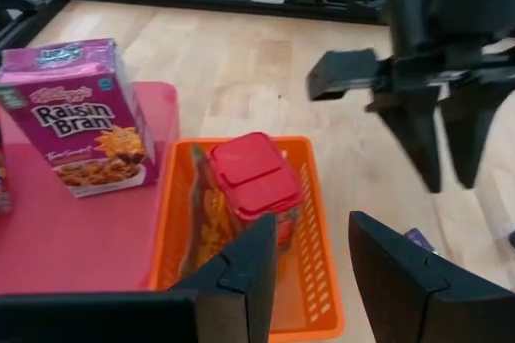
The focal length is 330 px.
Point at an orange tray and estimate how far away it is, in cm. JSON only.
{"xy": [314, 284], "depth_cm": 22.1}
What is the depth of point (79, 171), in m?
0.257
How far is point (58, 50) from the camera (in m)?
0.214
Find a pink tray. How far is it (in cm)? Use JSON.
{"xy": [68, 233], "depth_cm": 26.3}
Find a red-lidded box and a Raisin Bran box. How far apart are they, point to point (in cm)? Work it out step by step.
Red-lidded box: at (252, 175), depth ~ 20.9 cm
Raisin Bran box: at (76, 114), depth ~ 21.8 cm
Gap in the image plane ~ 12.7 cm
Depth gap = 21.8 - 20.9 = 0.9 cm
Distance = sqrt(gap in the image plane**2 + depth gap**2) = sqrt(12.7**2 + 0.9**2) = 12.7 cm
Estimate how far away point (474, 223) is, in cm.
29.4
